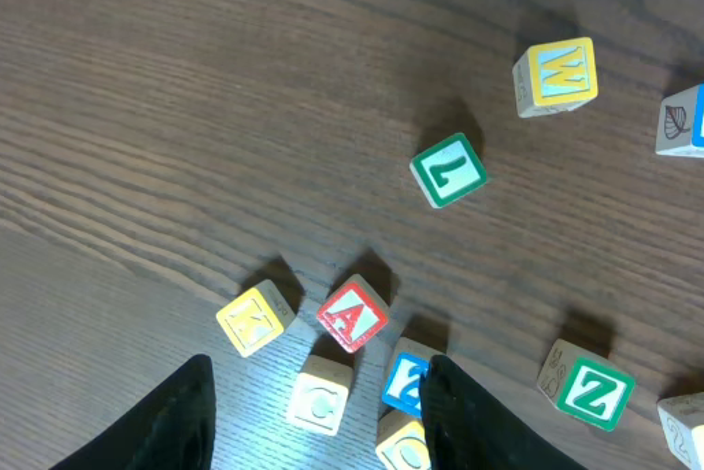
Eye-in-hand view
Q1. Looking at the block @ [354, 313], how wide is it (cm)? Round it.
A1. 3 centimeters

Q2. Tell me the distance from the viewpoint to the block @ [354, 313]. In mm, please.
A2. 240 millimeters

